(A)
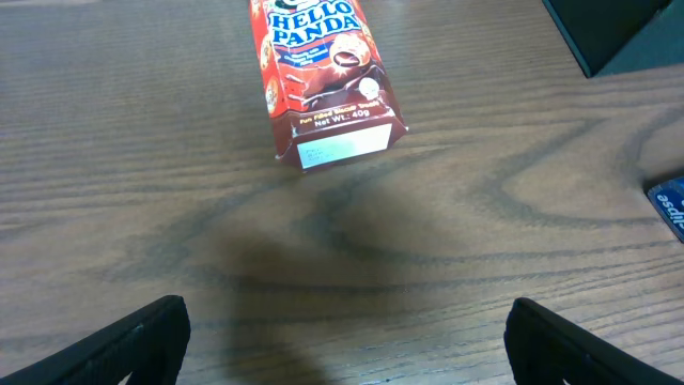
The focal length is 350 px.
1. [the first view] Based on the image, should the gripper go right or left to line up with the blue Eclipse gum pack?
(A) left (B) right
(B) right
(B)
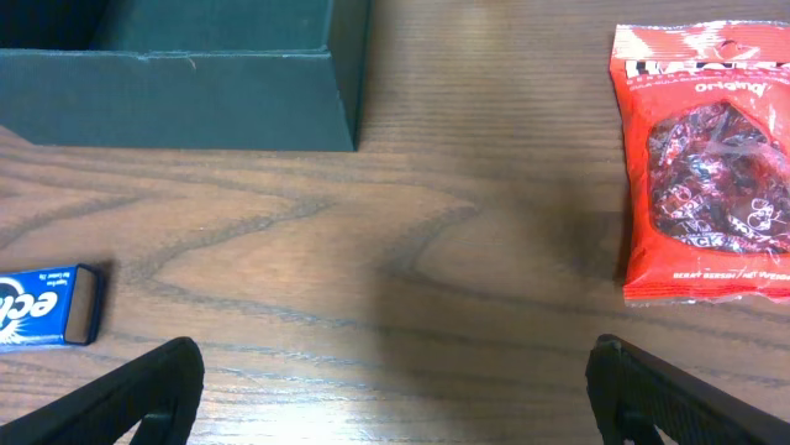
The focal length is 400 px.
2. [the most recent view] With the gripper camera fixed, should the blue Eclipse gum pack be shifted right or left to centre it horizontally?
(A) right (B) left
(A) right
